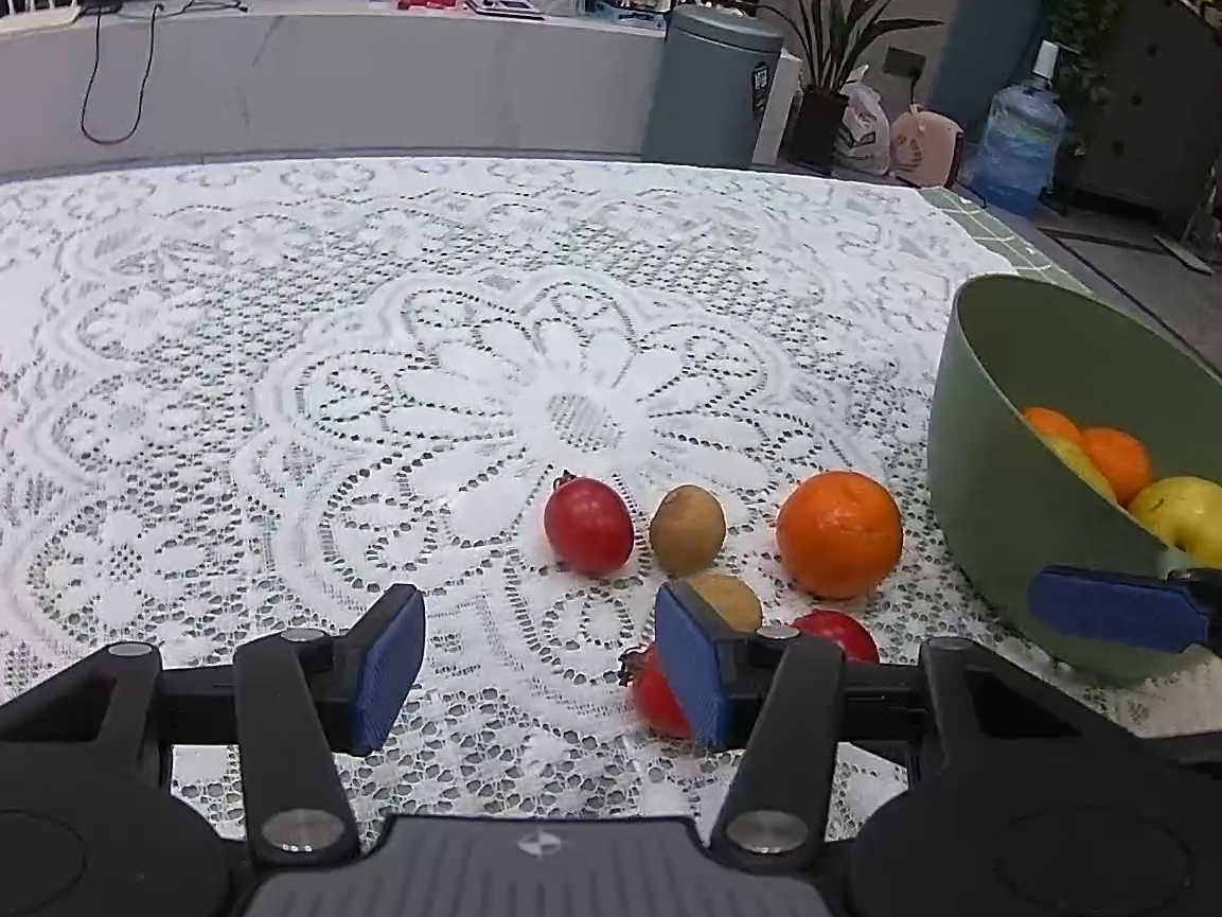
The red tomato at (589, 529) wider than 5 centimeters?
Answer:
No
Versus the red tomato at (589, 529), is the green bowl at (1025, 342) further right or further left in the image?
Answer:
Right
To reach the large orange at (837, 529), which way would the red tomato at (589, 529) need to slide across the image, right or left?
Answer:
Right
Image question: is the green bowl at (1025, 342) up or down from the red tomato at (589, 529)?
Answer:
Up
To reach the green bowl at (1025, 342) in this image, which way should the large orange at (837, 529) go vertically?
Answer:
Up
